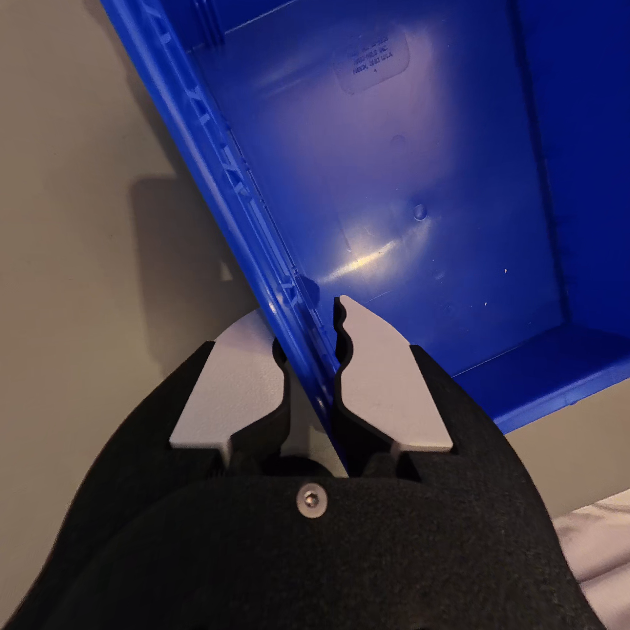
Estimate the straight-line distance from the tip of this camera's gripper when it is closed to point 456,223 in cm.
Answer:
11.9

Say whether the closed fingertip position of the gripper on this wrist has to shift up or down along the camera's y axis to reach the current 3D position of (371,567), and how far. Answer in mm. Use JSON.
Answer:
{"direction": "down", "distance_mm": 48}

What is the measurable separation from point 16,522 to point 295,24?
394mm

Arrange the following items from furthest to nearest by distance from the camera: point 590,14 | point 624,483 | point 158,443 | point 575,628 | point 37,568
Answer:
point 624,483
point 37,568
point 590,14
point 158,443
point 575,628

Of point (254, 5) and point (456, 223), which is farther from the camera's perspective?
point (456, 223)

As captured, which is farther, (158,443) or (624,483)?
(624,483)

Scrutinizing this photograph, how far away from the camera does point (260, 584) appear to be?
1.57 inches

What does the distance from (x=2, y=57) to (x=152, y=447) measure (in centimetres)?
21.9

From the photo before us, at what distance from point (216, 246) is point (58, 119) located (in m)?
0.10

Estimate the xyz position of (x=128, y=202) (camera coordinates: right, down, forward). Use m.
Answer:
(-0.113, -0.068, 0.160)

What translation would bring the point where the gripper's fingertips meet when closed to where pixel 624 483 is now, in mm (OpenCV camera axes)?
(319, 181, 127)

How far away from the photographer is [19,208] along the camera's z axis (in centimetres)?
15.4

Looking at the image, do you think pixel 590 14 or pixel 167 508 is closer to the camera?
pixel 167 508

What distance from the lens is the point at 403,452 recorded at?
0.205 ft

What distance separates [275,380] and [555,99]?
0.23 m

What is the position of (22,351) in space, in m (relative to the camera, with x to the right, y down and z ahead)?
(-0.193, 0.024, 0.174)

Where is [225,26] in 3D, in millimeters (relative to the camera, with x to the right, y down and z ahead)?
(-47, -151, 138)

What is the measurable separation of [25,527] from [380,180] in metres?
0.37

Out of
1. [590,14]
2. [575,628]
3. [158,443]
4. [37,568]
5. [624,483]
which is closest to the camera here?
[575,628]

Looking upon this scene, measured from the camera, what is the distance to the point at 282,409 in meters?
0.07

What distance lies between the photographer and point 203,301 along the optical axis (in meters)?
0.18

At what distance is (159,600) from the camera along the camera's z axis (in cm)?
3.8

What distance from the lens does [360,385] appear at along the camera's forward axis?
7.9 cm

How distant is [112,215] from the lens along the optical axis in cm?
16.1

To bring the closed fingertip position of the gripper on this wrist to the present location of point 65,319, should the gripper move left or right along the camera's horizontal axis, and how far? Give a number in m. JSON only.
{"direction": "left", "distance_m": 0.162}

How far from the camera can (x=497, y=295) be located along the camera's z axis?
19.9 centimetres

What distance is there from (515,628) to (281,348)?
0.262ft
